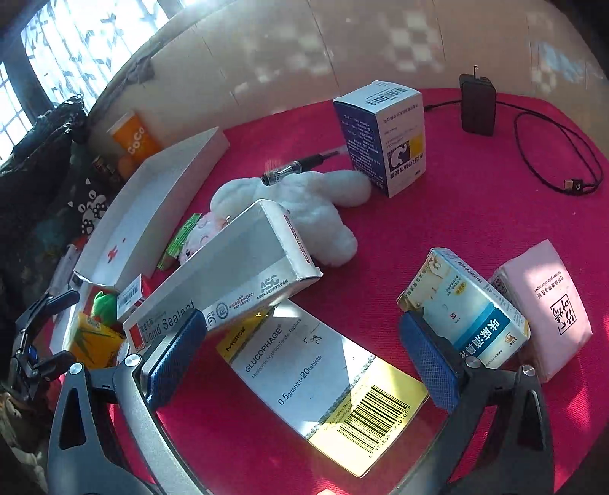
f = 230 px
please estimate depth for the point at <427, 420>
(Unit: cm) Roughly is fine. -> 9 cm.
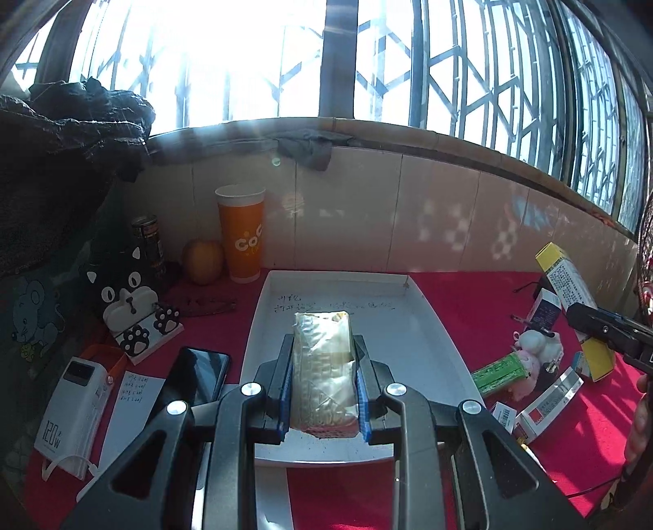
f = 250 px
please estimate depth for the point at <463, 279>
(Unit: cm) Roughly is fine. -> 52 cm.
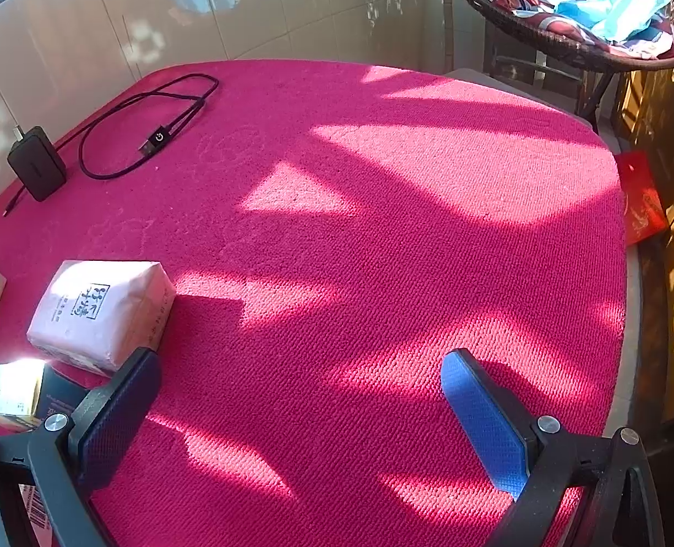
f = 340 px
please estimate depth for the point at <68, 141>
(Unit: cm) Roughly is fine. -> 30 cm.
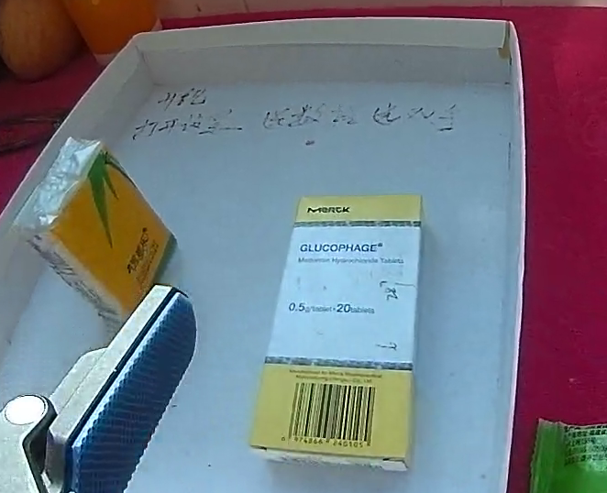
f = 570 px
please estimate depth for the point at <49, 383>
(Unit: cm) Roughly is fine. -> 26 cm.
